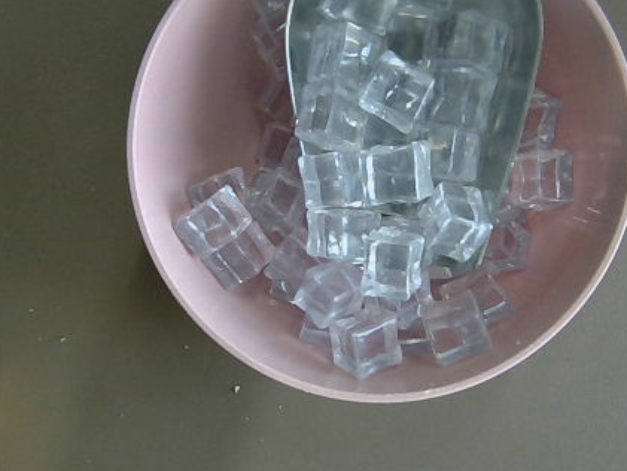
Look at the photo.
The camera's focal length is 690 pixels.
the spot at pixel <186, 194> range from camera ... 31.6cm
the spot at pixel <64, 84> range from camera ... 37.8cm
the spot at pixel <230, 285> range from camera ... 31.1cm
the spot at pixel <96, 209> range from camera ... 37.4cm
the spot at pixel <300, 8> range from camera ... 28.1cm
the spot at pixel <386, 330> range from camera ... 28.9cm
